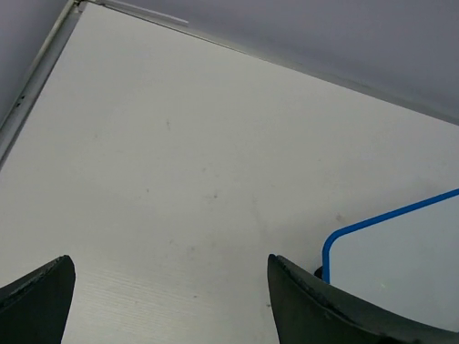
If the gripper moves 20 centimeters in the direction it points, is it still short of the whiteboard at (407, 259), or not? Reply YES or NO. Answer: NO.
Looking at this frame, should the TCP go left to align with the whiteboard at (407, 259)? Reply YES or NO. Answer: NO.
